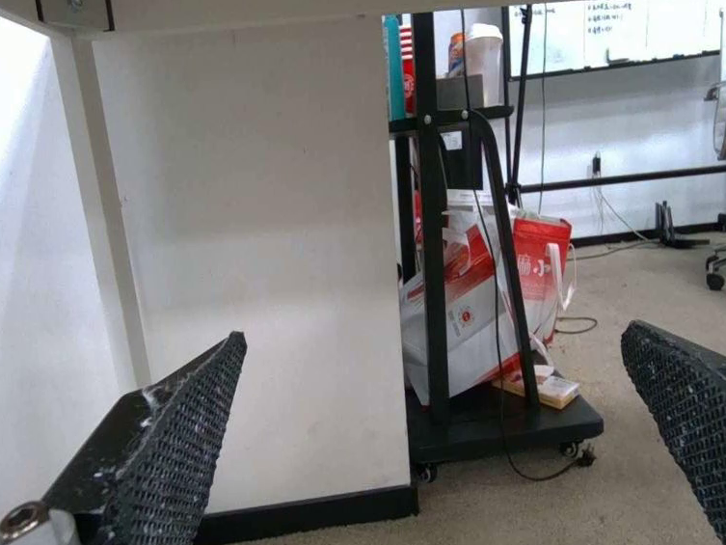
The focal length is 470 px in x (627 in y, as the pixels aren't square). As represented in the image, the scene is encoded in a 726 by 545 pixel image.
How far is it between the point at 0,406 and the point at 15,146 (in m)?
0.352

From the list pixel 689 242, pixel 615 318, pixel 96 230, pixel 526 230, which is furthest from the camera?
pixel 689 242

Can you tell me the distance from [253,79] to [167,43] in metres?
0.136

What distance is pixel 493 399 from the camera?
1.056 meters

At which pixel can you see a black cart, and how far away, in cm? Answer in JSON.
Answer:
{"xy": [502, 422], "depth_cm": 97.2}

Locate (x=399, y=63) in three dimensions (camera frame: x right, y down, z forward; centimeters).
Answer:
(7.7, -31.4, 95.3)

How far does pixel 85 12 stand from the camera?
64.0cm

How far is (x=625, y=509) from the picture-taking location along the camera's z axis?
0.823m

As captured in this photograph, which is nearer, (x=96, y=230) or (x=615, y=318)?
(x=96, y=230)

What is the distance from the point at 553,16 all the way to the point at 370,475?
2.322 meters

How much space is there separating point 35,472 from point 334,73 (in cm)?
77.3

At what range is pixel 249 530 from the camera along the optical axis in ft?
2.854

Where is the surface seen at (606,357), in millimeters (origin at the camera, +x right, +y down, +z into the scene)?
(771, 201, 1410)

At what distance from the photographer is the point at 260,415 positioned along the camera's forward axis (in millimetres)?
852

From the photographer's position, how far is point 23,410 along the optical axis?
874 millimetres

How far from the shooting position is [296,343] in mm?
836

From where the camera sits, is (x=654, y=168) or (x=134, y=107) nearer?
(x=134, y=107)

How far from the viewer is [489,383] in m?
1.107
